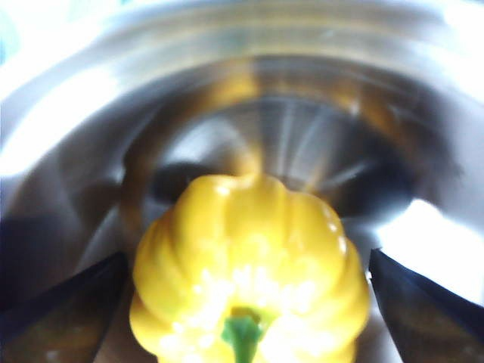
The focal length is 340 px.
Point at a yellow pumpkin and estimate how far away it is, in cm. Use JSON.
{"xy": [249, 250], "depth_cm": 8.6}
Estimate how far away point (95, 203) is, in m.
0.125
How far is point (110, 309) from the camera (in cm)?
11.0
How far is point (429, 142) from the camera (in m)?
0.125
